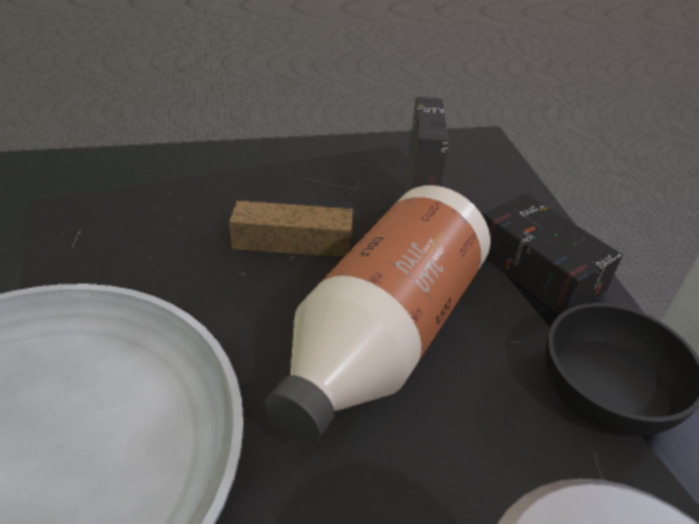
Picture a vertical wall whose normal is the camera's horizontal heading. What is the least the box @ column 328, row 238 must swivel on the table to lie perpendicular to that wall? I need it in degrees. Roughly 89°
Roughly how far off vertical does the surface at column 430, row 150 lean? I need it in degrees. Roughly 0°
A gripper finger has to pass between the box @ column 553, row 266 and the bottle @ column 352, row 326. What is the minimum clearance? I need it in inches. Roughly 1 inch
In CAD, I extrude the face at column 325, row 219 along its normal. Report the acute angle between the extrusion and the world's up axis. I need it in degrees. Roughly 0°
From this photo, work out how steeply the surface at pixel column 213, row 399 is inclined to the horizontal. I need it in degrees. Roughly 28°
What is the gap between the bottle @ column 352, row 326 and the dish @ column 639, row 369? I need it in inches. Roughly 2 inches
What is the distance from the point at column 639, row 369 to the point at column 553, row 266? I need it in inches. Roughly 3 inches
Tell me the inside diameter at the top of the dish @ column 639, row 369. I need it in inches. Roughly 3 inches
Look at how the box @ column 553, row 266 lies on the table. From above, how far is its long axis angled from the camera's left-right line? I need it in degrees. Roughly 54°
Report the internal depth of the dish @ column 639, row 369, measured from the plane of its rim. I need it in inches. Roughly 1 inch
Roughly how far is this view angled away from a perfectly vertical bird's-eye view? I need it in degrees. Roughly 49°
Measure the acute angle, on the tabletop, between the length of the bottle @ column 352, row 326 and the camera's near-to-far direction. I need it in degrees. Roughly 28°
